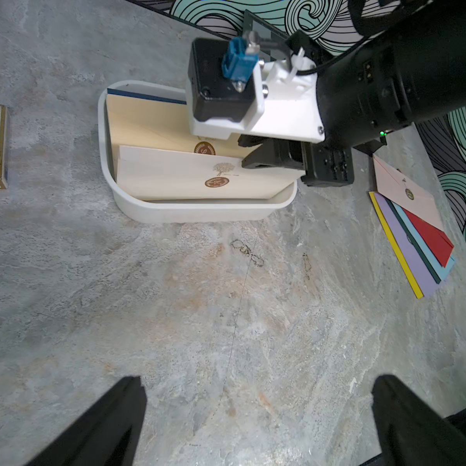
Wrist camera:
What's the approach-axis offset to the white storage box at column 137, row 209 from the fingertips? 200 millimeters
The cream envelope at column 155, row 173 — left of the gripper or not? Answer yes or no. yes
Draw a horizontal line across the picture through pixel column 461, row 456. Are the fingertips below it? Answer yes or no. no
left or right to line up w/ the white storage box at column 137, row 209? left
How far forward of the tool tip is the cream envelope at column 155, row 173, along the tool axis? 198 millimeters
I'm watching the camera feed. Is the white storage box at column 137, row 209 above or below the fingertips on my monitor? above
